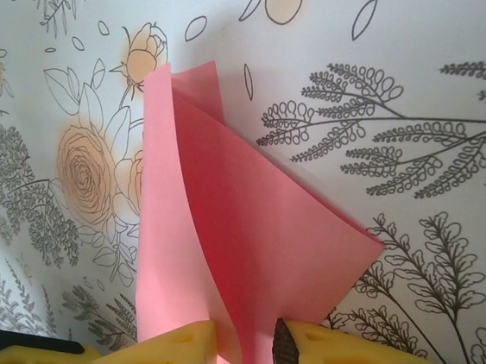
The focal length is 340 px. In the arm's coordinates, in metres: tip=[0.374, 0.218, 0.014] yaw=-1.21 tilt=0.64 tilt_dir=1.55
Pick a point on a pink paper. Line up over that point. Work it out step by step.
Pink paper: at (241, 250)
Where the gripper would land: (252, 333)
Error right in the image ≈ -0.003 m
Error up in the image ≈ 0.024 m
Image right, in the arm's axes = (cos(yaw), sin(yaw)) = (cos(-1.21), sin(-1.21)) = (0.353, -0.936)
Image up, in the arm's axes = (-sin(yaw), cos(yaw)) = (0.936, 0.353)
Move = error right × image right + error up × image up = -0.003 × (0.353, -0.936) + 0.024 × (0.936, 0.353) = (0.021, 0.011) m
Goal = tip + move = (0.374, 0.218) + (0.021, 0.011) = (0.395, 0.229) m
Distance to move = √(0.021² + 0.011²) = 0.024 m
Lined up to begin with (within 0.02 m)? 0.024 ≥ 0.02, so no
